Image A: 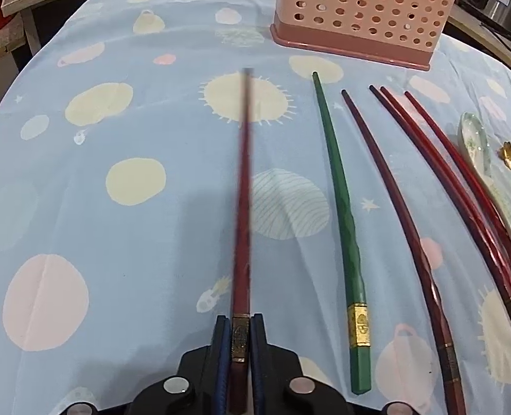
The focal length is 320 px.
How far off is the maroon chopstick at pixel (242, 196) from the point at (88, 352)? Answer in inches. 4.2 in
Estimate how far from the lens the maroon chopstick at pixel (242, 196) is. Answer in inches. 6.5 in
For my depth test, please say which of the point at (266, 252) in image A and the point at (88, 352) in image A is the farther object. the point at (266, 252) in image A
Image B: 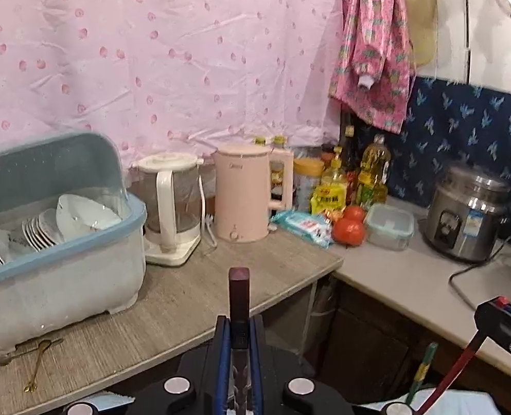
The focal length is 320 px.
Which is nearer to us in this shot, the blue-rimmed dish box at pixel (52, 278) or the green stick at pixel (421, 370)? the green stick
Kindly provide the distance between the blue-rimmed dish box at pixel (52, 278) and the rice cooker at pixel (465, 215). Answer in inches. 37.3 in
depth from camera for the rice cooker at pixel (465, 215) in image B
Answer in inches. 28.8 in
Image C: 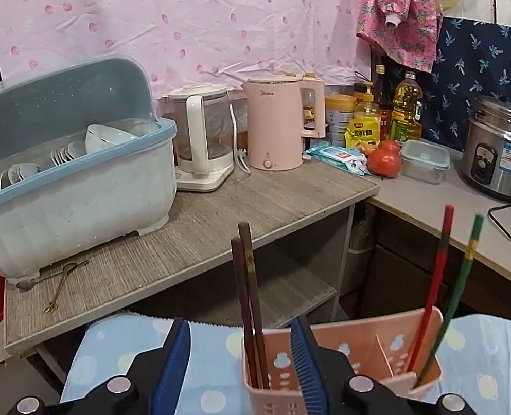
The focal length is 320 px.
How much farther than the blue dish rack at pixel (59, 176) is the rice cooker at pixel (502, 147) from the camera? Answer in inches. 10.0 in
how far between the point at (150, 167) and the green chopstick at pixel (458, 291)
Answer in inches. 17.8 in
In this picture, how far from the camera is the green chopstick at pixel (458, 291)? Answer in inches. 9.2 in
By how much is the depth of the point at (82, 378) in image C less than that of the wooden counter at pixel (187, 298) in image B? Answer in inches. 10.1 in
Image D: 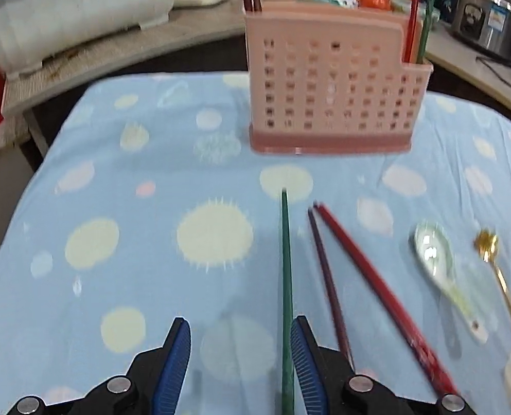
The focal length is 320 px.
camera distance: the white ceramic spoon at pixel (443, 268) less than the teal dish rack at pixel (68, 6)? yes
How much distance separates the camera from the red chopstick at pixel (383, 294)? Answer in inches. 8.4 in
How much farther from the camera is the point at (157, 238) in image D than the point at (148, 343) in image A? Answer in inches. 5.3 in
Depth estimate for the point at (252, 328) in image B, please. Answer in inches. 4.3 in
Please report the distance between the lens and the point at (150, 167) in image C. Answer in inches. 19.1 in
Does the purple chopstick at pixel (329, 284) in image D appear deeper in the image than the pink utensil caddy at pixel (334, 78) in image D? no
